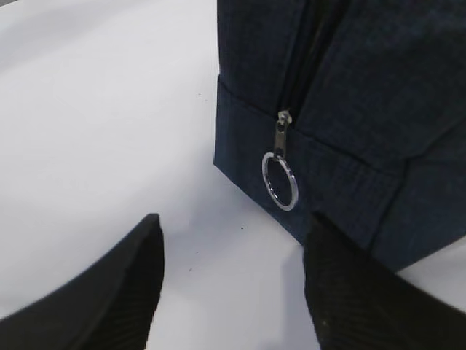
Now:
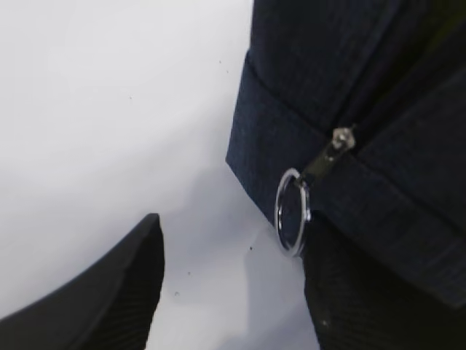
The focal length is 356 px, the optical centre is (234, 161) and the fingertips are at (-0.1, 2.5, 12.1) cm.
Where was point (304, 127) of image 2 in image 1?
[261, 115]
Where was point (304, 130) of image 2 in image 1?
[261, 117]
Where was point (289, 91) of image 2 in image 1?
[247, 94]
